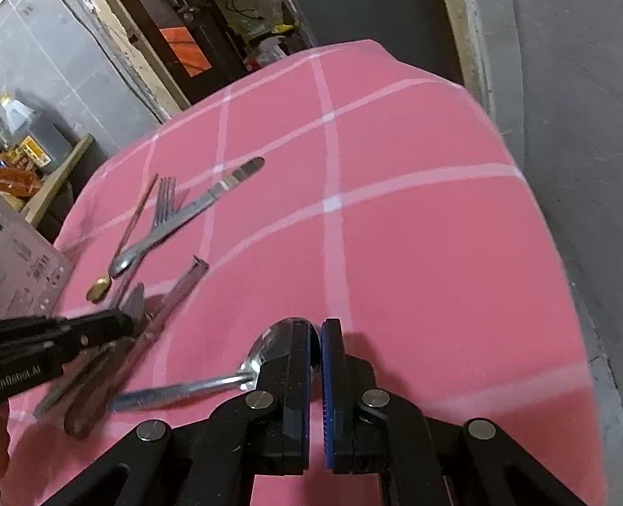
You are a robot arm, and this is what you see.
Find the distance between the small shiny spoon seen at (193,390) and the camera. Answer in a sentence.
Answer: I'd estimate 0.143 m.
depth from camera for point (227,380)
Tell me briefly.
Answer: Close to 0.139 m.
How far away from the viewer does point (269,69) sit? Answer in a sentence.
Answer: The camera is 0.334 m from point (269,69).
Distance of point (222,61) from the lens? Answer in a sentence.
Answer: The camera is 1.267 m from point (222,61).
